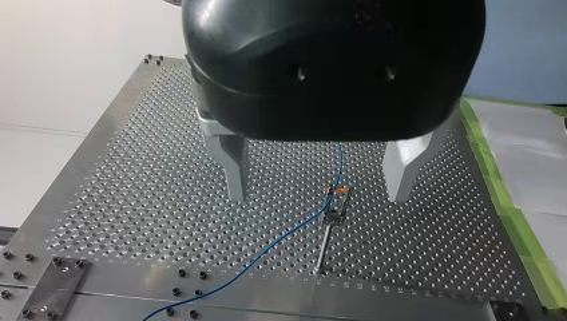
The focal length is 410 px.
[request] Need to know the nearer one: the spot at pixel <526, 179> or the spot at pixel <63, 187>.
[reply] the spot at pixel <63, 187>
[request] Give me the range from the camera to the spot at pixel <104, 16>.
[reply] about 1.483 metres
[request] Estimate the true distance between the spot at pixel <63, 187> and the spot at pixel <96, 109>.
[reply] about 1.195 metres
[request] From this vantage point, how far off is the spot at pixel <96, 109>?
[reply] about 1.749 metres
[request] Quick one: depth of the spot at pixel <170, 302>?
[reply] about 0.541 metres
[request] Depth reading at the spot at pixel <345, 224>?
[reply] about 0.687 metres
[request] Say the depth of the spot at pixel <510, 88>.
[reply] about 1.149 metres
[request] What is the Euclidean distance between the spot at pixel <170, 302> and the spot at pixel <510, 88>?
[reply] about 1.071 metres
